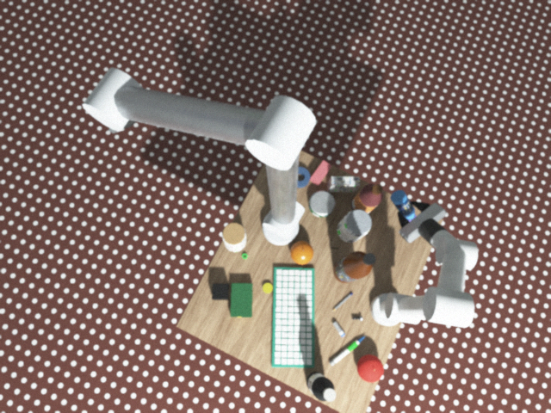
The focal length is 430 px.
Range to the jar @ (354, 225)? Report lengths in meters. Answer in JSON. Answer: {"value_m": 1.30}
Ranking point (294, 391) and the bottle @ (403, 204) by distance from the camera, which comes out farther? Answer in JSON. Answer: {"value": "point (294, 391)"}
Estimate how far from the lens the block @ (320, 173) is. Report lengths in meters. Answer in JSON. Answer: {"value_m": 1.44}
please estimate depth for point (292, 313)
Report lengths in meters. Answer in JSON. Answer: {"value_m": 1.34}
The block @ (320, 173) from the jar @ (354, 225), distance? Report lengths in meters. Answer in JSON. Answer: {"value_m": 0.24}
